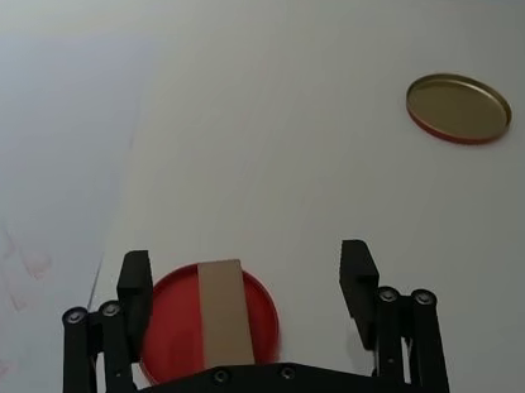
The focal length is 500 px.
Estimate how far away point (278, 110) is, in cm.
33.9
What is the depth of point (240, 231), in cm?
27.2
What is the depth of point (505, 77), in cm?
35.9
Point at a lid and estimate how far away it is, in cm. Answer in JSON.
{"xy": [454, 108], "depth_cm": 33.4}
